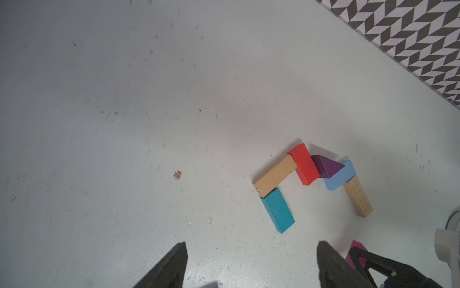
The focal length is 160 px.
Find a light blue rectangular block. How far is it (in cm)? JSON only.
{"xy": [347, 172], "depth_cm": 29.4}
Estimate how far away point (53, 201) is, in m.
0.184
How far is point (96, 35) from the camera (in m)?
0.210
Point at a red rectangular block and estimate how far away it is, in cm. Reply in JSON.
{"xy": [307, 171], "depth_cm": 26.7}
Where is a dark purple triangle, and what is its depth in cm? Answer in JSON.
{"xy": [328, 167], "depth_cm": 26.5}
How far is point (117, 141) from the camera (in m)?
0.206
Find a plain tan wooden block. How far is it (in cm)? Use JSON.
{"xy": [278, 172], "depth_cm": 25.4}
